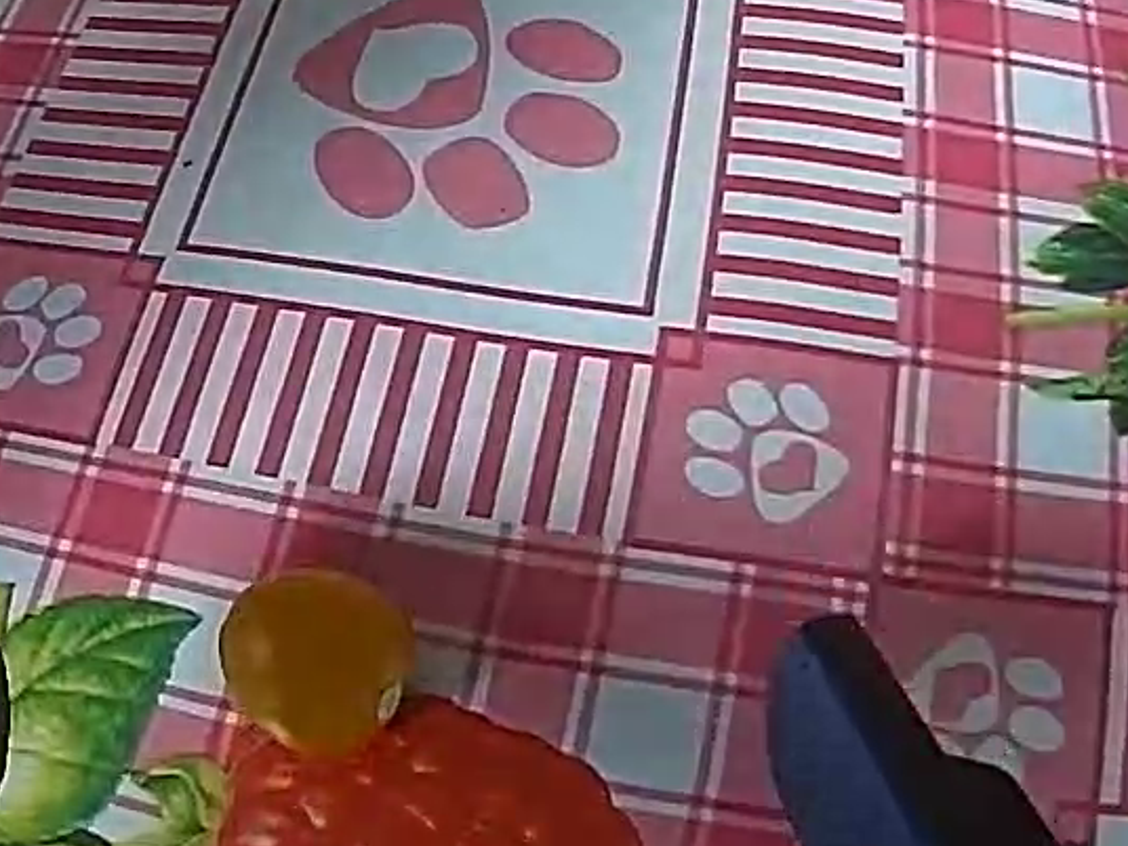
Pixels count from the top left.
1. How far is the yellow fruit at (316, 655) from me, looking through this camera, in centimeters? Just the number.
13.0
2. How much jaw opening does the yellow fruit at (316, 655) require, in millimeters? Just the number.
20
